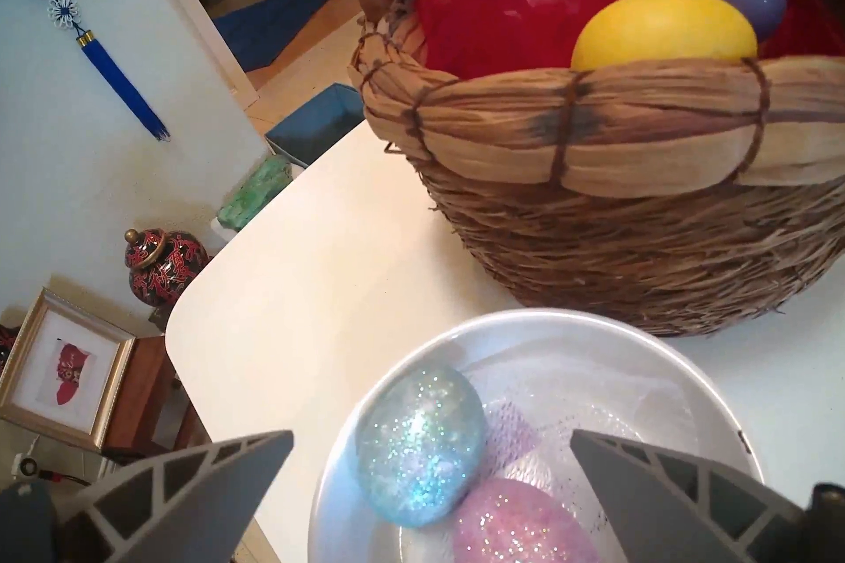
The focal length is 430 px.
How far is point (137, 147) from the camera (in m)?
1.059
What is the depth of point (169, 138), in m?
1.118
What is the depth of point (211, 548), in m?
0.076
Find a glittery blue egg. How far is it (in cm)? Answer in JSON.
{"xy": [420, 436], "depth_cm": 13.2}
